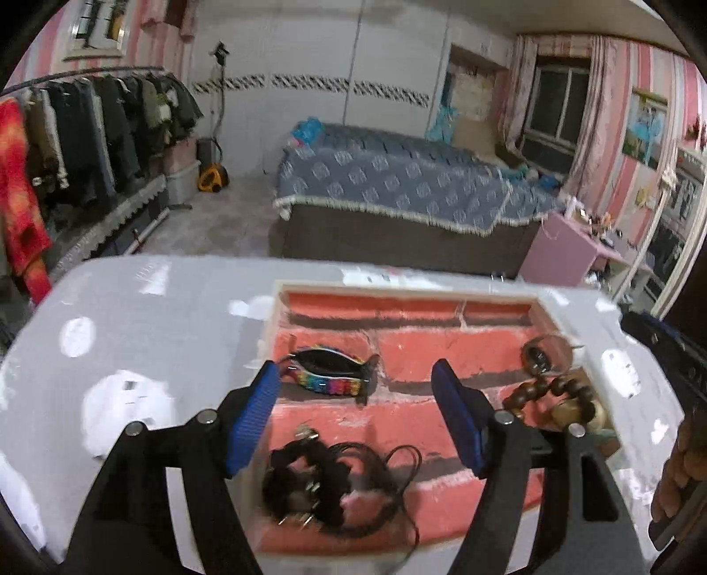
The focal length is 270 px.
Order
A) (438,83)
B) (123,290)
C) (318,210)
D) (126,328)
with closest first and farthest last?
(126,328), (123,290), (318,210), (438,83)

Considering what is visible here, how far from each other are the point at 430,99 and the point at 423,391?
3.451 m

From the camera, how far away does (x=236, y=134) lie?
2.596 meters

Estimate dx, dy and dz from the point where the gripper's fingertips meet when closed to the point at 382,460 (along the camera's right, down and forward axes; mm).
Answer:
(21, 88, 38)

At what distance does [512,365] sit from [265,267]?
12.45 inches

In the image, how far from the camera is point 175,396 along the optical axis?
0.585 feet

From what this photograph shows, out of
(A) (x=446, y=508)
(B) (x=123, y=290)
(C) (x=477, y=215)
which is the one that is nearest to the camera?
(A) (x=446, y=508)

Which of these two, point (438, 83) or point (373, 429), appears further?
point (438, 83)

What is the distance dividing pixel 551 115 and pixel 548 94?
1.042 ft

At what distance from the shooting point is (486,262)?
1.657 m

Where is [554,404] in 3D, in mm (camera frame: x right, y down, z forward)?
(212, 121, 210)

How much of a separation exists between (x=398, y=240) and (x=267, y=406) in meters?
1.452

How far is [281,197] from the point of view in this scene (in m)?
1.221

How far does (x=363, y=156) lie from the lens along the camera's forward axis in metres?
1.184

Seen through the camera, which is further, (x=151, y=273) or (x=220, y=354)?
(x=151, y=273)

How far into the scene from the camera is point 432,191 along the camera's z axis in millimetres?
1320

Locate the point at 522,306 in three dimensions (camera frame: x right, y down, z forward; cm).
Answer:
(22.6, 2.1, 31.5)

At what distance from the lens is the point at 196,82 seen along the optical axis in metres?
2.052

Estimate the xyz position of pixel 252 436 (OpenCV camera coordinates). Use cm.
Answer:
(-3.4, 4.9, 7.7)

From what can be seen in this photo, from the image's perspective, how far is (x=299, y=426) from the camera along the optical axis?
0.185 metres

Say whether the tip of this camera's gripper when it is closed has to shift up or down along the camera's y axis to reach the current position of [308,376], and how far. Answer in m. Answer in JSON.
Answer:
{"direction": "down", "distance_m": 0.032}

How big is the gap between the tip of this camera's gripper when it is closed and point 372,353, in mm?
124

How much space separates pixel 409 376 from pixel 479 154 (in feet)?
11.433

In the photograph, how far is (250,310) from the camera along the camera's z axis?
0.891 feet

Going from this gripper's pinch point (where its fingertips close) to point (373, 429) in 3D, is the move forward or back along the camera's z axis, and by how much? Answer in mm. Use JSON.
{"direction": "forward", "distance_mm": 59}

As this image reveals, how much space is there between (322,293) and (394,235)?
4.091 ft

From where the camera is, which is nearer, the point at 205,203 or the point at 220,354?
the point at 220,354
